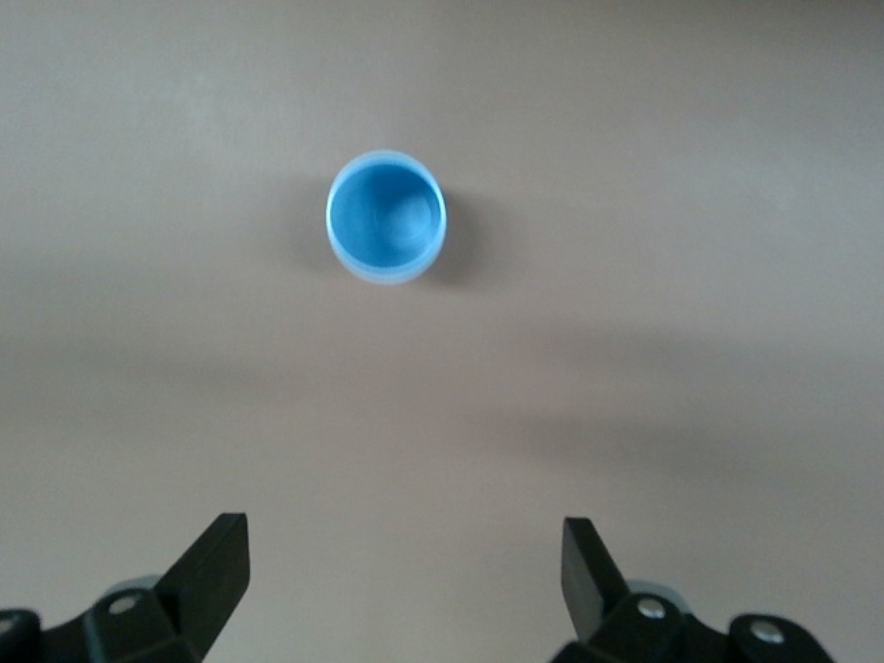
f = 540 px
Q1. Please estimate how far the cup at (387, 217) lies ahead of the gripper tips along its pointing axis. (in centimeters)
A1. Close to 29.2cm.

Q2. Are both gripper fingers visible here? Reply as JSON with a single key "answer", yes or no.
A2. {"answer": "yes"}

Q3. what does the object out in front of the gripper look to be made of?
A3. Probably plastic

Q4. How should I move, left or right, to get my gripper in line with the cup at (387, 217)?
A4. Should be left.

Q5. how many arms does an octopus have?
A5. An octopus has eight arms.

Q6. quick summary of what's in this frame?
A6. A blue cup seen from above on a plain greyish-beige surface, with two black gripper fingers at the bottom edge.

